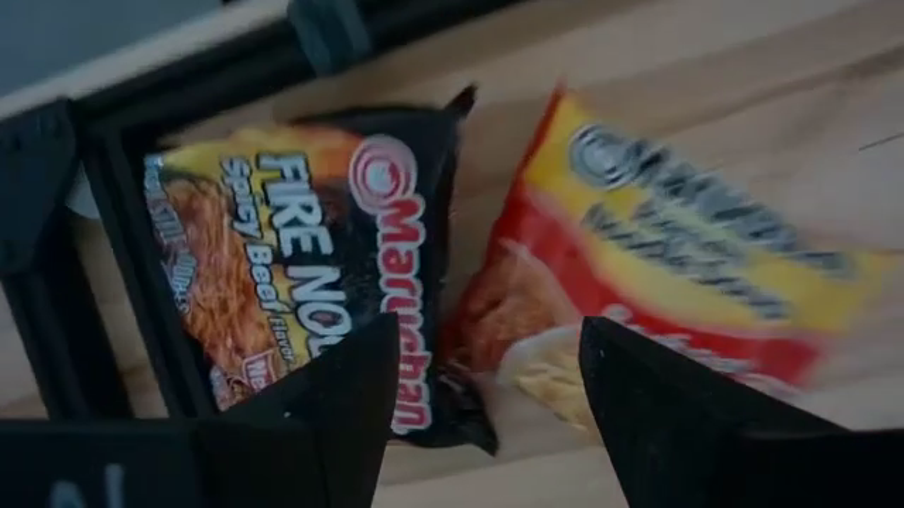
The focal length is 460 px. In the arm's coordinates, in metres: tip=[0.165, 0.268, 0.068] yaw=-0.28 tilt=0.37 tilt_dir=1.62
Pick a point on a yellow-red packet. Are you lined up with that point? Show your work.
Yellow-red packet: pixel (664, 282)
Where the gripper would land: (502, 317)
Gap right in the image: about 0.051 m
Gap up in the image: about 0.011 m
Image right, in the arm's axes = (cos(yaw), sin(yaw)) = (cos(-0.28), sin(-0.28)) = (0.961, -0.276)
Image up, in the arm's axes = (-sin(yaw), cos(yaw)) = (0.276, 0.961)
Move = gap right * image right + gap up * image up = 0.051 * (0.961, -0.276) + 0.011 * (0.276, 0.961) = (0.052, -0.004) m
New position = tip + move = (0.165, 0.268) + (0.052, -0.004) = (0.217, 0.264) m
Distance to move = sqrt(0.052^2 + (-0.004)^2) = 0.052 m
Lined up (within 0.02 m)? 0.052 >= 0.02, so no
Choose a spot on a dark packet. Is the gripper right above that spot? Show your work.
Dark packet: pixel (305, 268)
Where the gripper would land: (502, 317)
Gap right in the image: about -0.062 m
Gap up in the image: about 0.017 m
Image right, in the arm's axes = (cos(yaw), sin(yaw)) = (cos(-0.28), sin(-0.28)) = (0.961, -0.276)
Image up, in the arm's axes = (-sin(yaw), cos(yaw)) = (0.276, 0.961)
Move = gap right * image right + gap up * image up = -0.062 * (0.961, -0.276) + 0.017 * (0.276, 0.961) = (-0.055, 0.033) m
New position = tip + move = (0.165, 0.268) + (-0.055, 0.033) = (0.110, 0.301) m
Distance to move = sqrt((-0.055)^2 + 0.033^2) = 0.064 m
Lined up (within 0.02 m)? 0.064 >= 0.02, so no
